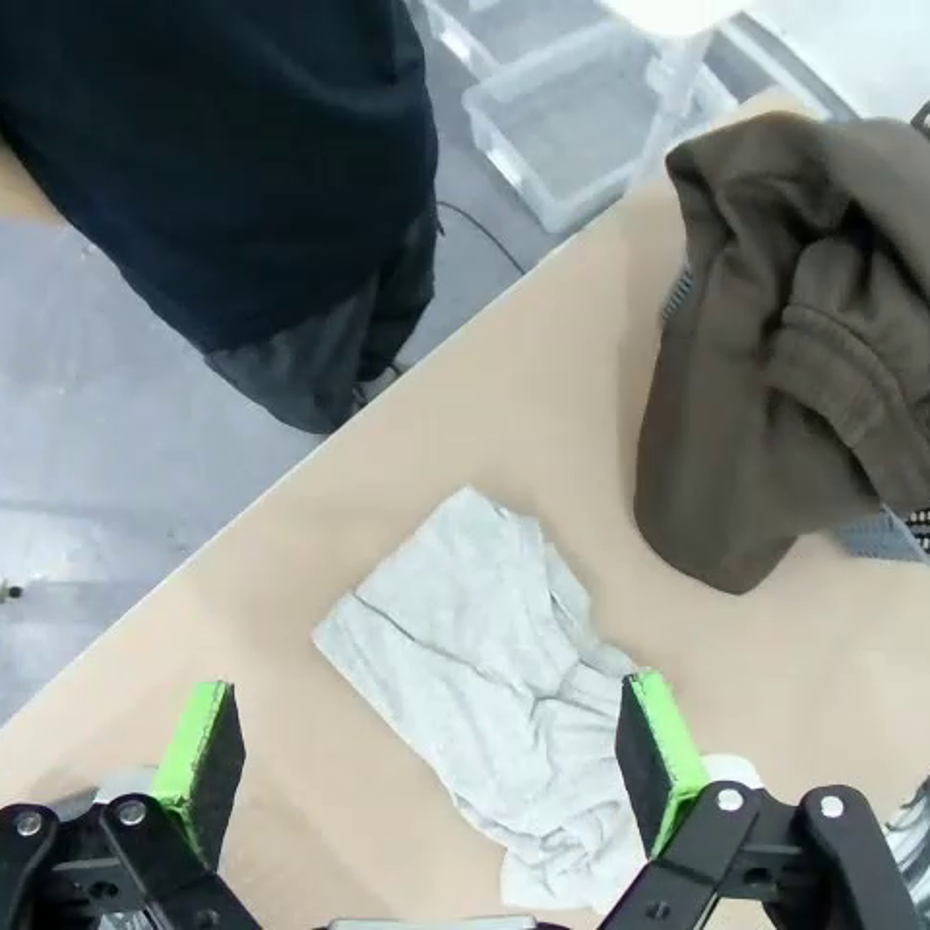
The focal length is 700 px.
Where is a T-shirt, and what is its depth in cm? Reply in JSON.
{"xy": [471, 679], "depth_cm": 49.6}
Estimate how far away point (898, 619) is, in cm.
50.2
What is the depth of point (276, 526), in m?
0.550
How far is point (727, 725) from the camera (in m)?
0.502
